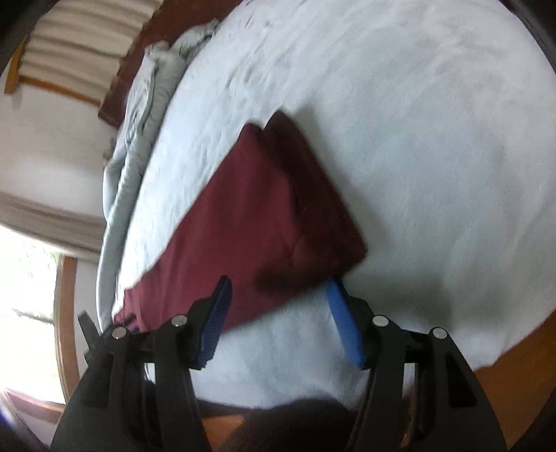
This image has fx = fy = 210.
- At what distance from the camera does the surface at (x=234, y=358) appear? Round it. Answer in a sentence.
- That's 16 cm.
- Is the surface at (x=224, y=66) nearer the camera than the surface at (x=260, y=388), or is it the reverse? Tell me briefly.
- Should be the surface at (x=260, y=388).
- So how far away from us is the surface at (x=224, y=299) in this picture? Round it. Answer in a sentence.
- The camera is 11 cm from the surface at (x=224, y=299).
